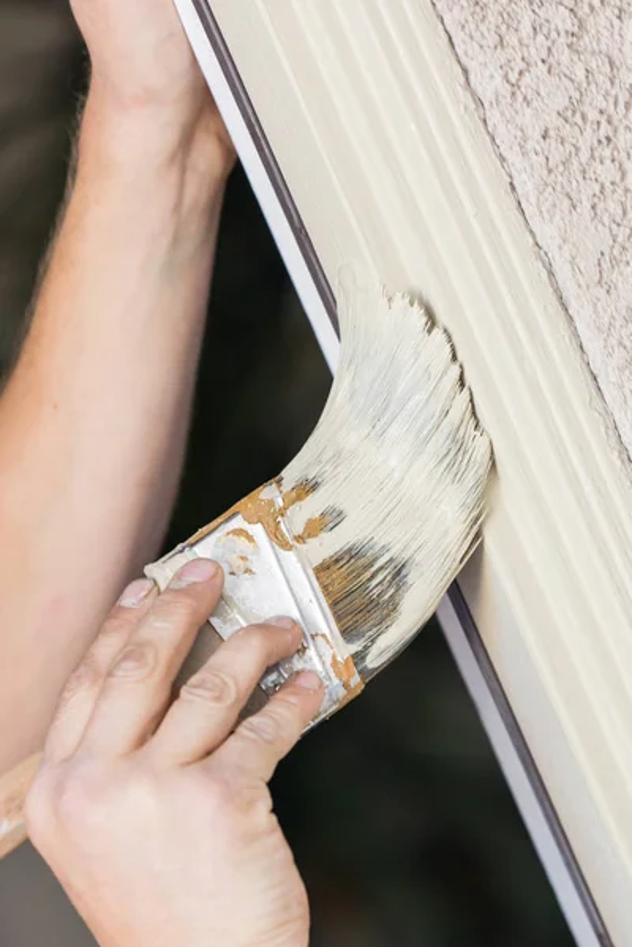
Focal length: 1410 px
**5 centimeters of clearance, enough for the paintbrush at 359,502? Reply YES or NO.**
NO

